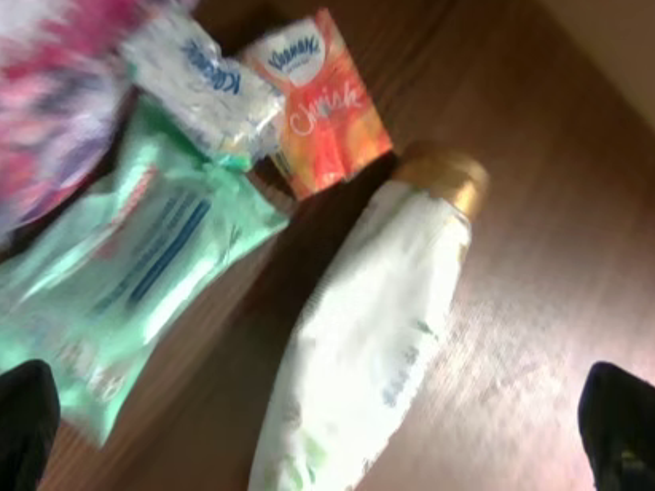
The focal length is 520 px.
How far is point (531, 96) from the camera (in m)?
0.33
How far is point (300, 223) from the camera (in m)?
0.26
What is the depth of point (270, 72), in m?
0.24
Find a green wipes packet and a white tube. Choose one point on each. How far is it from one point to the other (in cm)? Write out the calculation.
Green wipes packet: pixel (77, 306), depth ≈ 18.1 cm
White tube: pixel (364, 346), depth ≈ 23.4 cm
Offset in the image plane ≈ 11.0 cm
Depth offset = 23.4 - 18.1 = 5.3 cm
Distance = √(offset in the image plane² + depth offset²) = √(11.0² + 5.3²) = 12.2 cm
